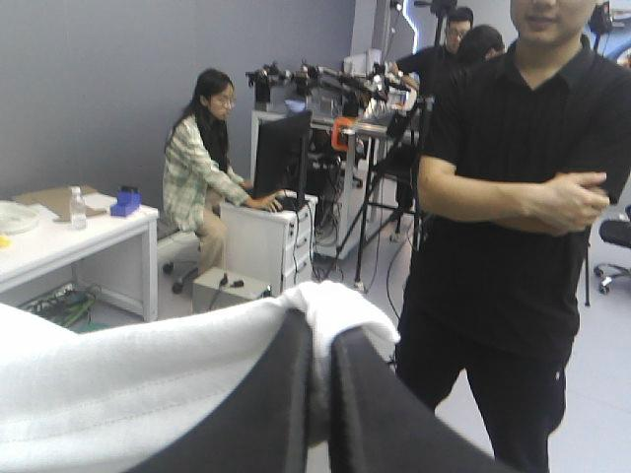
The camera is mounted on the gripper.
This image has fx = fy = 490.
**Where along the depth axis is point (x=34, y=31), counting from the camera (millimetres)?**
2183 millimetres

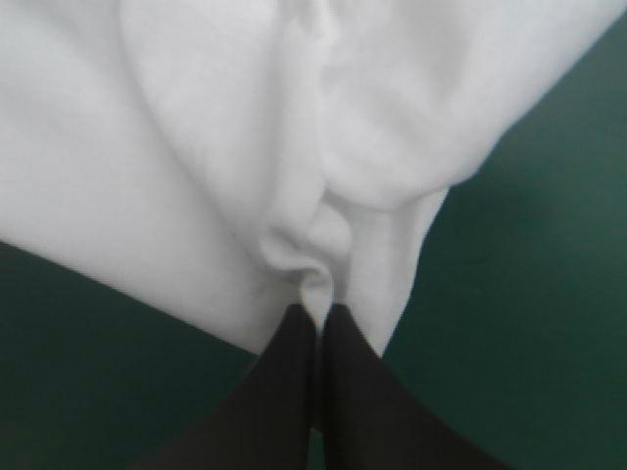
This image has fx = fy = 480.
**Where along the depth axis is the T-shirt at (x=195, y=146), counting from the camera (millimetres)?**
134 millimetres

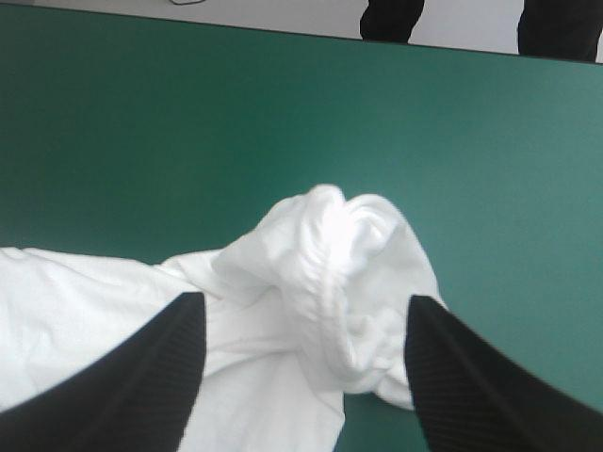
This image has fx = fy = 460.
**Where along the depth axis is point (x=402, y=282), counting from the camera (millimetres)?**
272 millimetres

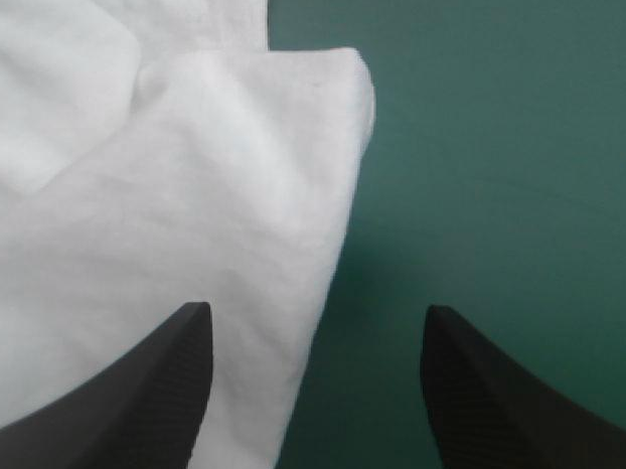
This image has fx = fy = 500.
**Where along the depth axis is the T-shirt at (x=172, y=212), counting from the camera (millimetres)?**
154 millimetres

